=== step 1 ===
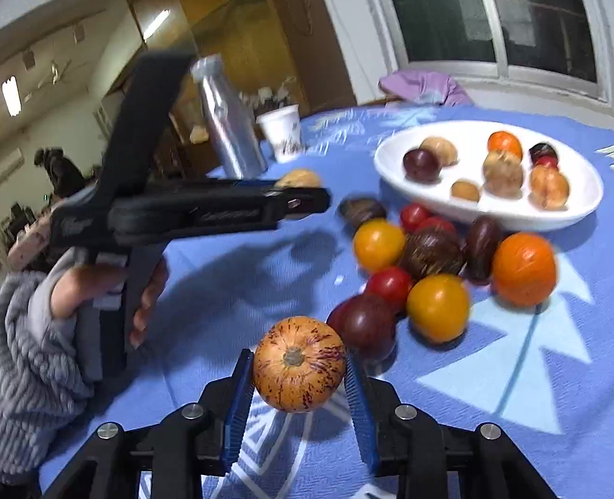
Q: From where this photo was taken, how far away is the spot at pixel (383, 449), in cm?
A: Roughly 6.2 centimeters.
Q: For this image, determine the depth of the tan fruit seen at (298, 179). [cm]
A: Depth: 21.6 centimeters.
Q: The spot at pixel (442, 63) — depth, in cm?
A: It's about 116.8 centimeters away.
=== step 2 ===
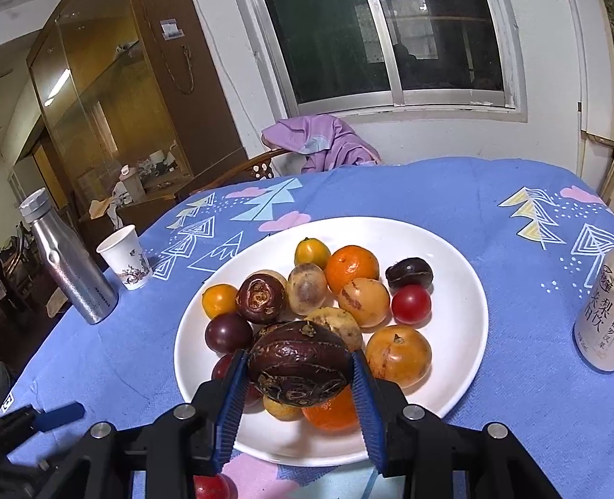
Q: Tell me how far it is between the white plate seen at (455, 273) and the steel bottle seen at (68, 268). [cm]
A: I get 46.8 centimeters.
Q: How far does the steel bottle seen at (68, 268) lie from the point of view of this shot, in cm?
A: It's roughly 30.7 centimeters from the lens.
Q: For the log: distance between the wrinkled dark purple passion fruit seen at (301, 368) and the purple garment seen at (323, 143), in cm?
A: Just about 101.5 centimeters.
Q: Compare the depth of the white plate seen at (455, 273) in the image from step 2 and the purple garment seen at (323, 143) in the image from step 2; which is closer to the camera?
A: It looks like the white plate is nearer.
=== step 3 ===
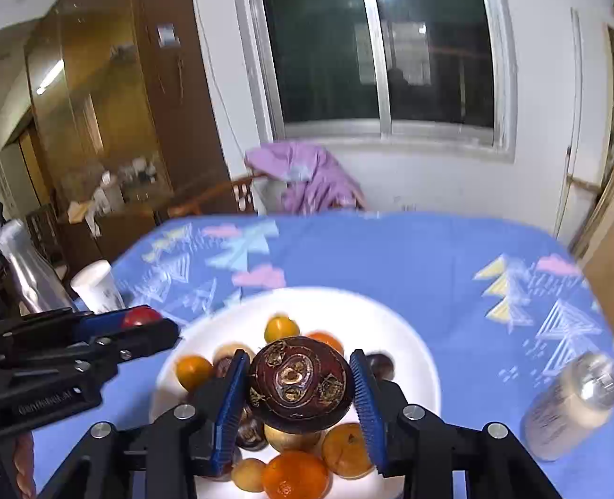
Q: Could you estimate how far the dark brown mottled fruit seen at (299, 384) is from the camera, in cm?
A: 9.8 centimeters, roughly.
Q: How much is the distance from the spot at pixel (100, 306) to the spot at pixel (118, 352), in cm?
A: My estimate is 31.7 centimeters.
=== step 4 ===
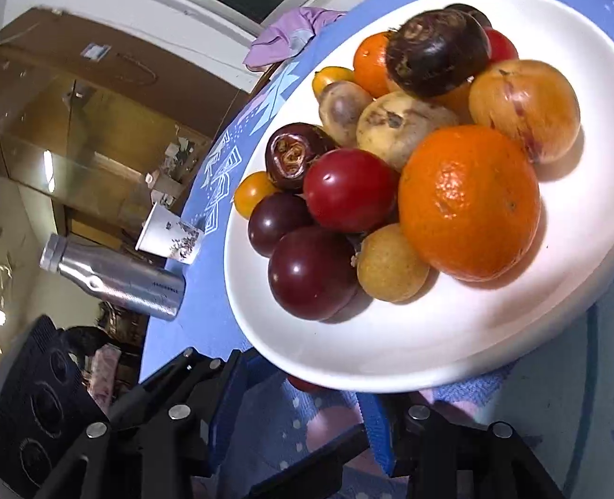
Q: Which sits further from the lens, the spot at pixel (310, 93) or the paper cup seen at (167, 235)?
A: The paper cup seen at (167, 235) is deeper.
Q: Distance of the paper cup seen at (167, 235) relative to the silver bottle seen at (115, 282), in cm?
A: It comes to 9.6 centimeters.
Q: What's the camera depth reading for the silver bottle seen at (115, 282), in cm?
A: It's roughly 32.1 centimeters from the lens.
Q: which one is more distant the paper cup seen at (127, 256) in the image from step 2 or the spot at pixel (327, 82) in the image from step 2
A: The spot at pixel (327, 82) in the image from step 2, I'd say.
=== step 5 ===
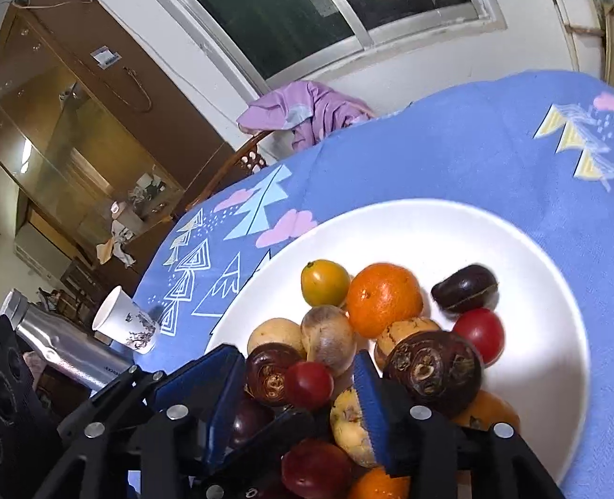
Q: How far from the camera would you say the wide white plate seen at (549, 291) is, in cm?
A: Looks like 11.3 centimeters.
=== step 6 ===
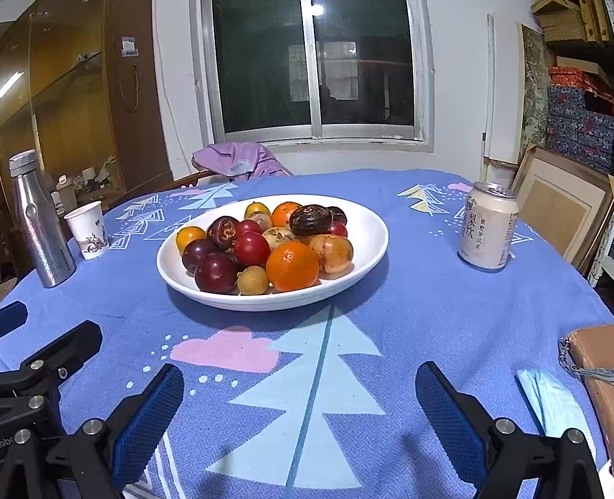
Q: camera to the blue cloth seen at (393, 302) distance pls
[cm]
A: I'd say 25.6 centimeters.
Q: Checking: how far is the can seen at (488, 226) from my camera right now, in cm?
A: I'd estimate 26.8 centimeters.
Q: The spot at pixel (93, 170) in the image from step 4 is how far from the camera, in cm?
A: The camera is 128.7 centimeters from the spot at pixel (93, 170) in the image from step 4.
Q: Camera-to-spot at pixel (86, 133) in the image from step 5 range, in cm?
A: Estimated at 93.8 centimeters.
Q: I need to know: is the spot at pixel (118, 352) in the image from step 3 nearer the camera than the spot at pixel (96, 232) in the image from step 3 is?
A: yep
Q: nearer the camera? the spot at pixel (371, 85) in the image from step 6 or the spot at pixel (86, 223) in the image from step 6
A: Going with the spot at pixel (86, 223) in the image from step 6.
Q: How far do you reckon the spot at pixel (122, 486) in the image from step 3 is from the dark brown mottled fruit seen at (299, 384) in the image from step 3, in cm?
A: 7.1 centimeters or so.
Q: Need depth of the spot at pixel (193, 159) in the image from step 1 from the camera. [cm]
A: 170.5 centimeters, roughly.
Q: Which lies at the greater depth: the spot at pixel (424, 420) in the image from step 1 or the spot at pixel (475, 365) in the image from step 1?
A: It's the spot at pixel (475, 365) in the image from step 1.
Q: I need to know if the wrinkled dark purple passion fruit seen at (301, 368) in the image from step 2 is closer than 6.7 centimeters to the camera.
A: nope
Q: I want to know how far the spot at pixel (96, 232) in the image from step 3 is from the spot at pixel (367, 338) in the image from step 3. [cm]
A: They're about 146.5 centimeters apart.
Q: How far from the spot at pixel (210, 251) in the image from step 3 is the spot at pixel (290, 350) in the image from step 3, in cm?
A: About 43.3 centimeters apart.
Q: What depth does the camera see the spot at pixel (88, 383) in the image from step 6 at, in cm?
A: Around 17.7 centimeters.
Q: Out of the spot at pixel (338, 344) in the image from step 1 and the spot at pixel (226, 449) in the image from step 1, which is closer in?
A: The spot at pixel (226, 449) in the image from step 1 is closer to the camera.
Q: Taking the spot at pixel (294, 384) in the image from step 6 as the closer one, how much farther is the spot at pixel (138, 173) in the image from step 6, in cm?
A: Around 100.7 centimeters, I think.
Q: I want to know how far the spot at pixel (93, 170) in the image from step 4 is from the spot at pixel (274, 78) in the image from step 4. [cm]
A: About 142.9 centimeters apart.
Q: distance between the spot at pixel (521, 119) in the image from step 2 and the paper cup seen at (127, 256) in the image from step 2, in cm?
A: I get 143.7 centimeters.
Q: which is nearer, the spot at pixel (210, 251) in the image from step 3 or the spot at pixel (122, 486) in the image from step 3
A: The spot at pixel (122, 486) in the image from step 3 is closer.
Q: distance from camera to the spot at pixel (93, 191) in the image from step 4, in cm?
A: Its depth is about 145.4 centimeters.
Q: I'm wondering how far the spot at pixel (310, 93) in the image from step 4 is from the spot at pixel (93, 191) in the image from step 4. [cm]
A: That's roughly 184.1 centimeters.
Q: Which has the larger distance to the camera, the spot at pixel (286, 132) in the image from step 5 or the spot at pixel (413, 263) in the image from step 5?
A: The spot at pixel (286, 132) in the image from step 5 is the farther one.
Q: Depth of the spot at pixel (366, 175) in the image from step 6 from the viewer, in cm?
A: About 62.6 centimeters.
